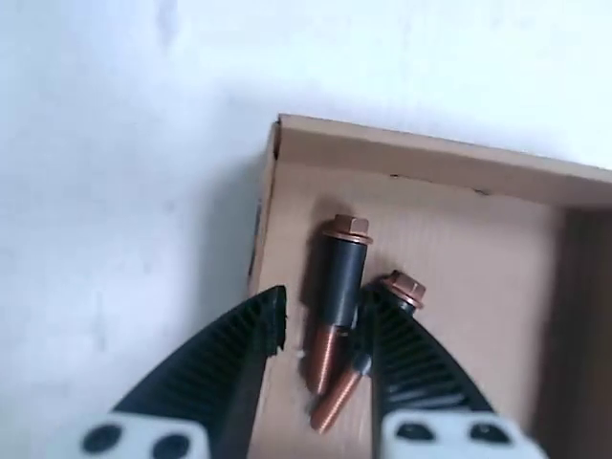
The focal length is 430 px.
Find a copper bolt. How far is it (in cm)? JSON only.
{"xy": [398, 282], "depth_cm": 18.0}
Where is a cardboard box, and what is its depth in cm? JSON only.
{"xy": [504, 231], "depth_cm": 18.8}
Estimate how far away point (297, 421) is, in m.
0.184
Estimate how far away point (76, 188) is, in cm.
17.4
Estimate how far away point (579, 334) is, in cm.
19.1
